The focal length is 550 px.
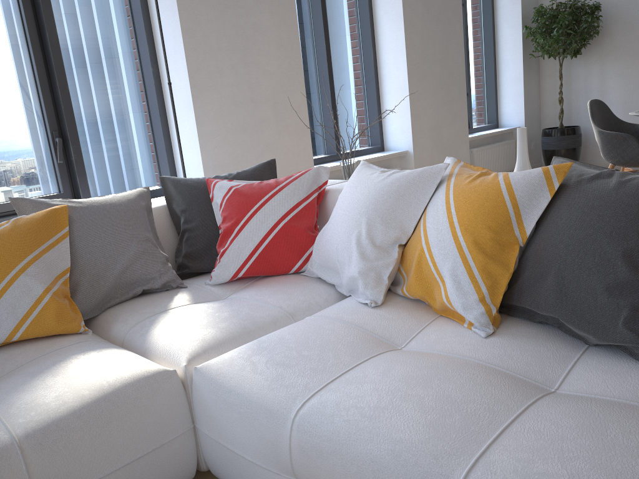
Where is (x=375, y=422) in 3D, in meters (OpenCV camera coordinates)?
(0.11, 0.37, 1.11)

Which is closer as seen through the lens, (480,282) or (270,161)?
(480,282)

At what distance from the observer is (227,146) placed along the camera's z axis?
3.73 m

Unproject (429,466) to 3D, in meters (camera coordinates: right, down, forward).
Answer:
(0.20, 0.40, 0.99)

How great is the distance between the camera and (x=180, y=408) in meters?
1.50

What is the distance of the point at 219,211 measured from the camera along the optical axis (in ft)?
7.53

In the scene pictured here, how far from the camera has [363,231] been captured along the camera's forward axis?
70.1 inches

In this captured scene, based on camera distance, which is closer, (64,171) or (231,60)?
(64,171)

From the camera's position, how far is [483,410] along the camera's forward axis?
1095 millimetres

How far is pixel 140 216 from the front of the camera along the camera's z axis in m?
2.18

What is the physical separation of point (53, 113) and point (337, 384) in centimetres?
285

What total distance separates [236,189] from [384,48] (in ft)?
11.3

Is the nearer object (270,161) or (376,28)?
(270,161)

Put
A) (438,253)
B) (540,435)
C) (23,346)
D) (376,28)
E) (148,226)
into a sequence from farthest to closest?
(376,28), (148,226), (23,346), (438,253), (540,435)

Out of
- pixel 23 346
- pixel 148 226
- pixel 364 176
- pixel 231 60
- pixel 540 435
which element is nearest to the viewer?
pixel 540 435

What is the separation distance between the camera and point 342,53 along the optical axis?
5088 millimetres

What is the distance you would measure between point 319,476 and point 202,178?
159cm

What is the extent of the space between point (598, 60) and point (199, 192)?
19.0 feet

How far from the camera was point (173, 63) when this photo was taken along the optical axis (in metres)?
3.57

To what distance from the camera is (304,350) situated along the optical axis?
57.0 inches

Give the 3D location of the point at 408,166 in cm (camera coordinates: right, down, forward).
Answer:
(85, -70, 527)

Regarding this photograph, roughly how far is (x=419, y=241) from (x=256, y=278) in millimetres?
763

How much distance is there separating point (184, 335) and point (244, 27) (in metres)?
2.71
